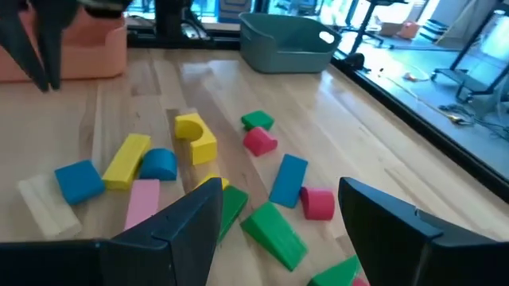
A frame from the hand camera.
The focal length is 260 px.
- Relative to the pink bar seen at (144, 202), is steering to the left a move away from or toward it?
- Toward.
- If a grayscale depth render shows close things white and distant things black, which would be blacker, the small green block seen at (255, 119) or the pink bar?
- The small green block.
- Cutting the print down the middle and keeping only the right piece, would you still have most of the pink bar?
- No.
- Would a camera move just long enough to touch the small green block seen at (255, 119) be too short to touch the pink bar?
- No.
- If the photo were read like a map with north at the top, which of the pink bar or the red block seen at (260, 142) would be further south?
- The pink bar.
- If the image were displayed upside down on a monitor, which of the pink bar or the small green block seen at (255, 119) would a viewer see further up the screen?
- The pink bar.
